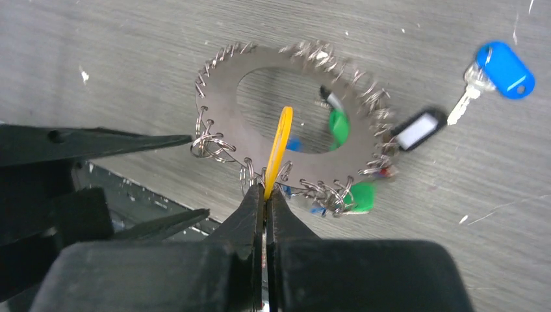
Input: What is the longest dimension of the blue tag at (498, 61) in millimetres? No need to be exact. Just the number.
Output: 48
Input: The blue tag at (498, 61) is how far from the brushed grey metal sheet at (140, 43) in millimetres? No need to be exact. Just the number.
Output: 330
Input: Of the two, the brushed grey metal sheet and the blue tag at (498, 61), which one is farther back?
Output: brushed grey metal sheet
